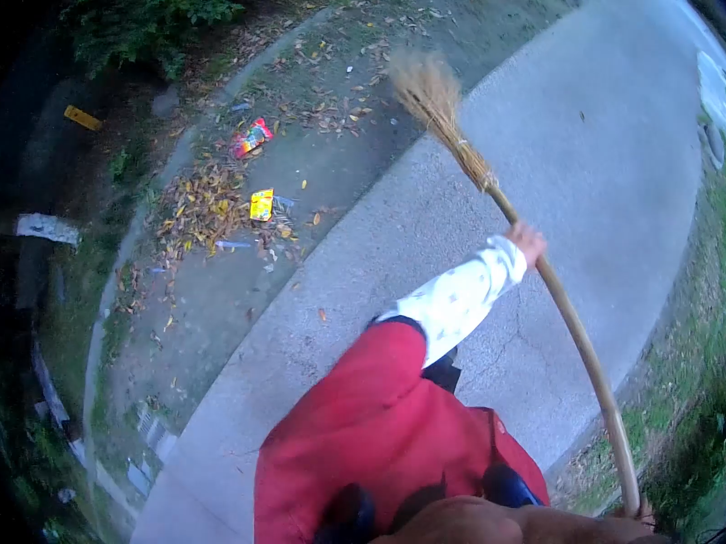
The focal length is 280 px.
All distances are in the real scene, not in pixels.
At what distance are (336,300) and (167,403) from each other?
162.6cm

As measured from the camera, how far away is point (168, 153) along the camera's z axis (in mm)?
1379

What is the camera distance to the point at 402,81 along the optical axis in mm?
998

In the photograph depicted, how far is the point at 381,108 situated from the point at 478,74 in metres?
0.682

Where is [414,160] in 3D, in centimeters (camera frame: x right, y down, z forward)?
(25.0, -56.0, 130.7)

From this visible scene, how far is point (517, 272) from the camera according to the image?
0.404 meters

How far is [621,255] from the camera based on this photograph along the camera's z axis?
1.177m

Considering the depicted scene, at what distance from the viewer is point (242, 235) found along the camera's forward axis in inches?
54.83

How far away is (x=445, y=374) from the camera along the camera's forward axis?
1279mm

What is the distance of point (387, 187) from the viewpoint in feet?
4.378

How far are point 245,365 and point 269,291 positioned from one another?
435 mm

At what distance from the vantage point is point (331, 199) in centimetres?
137.9

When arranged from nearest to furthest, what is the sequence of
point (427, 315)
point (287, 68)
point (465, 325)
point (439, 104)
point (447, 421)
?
point (447, 421)
point (427, 315)
point (465, 325)
point (439, 104)
point (287, 68)

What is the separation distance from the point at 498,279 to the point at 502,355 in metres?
1.055

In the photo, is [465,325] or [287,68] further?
[287,68]

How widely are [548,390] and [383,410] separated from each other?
59.50 inches

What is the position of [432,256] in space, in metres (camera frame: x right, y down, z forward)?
(0.322, -0.071, 1.271)

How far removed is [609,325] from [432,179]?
1.399 m

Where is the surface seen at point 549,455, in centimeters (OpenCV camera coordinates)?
(114.2, 115.3, 116.9)

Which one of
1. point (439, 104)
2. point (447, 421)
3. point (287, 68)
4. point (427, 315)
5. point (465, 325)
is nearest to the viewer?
point (447, 421)

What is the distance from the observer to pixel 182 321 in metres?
1.514

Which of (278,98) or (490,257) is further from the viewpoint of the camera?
(278,98)

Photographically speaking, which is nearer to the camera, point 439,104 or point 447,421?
point 447,421
